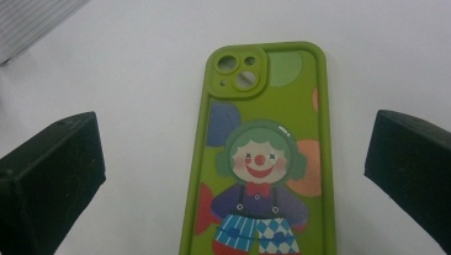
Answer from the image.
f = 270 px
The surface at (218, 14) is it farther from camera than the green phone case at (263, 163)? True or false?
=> True
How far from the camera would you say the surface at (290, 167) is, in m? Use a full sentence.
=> The distance from the camera to the surface at (290, 167) is 0.144 m.
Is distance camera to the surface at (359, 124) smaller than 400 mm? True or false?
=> True
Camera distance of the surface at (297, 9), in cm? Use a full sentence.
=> From the viewpoint of this photo, the surface at (297, 9) is 19.8 cm away.
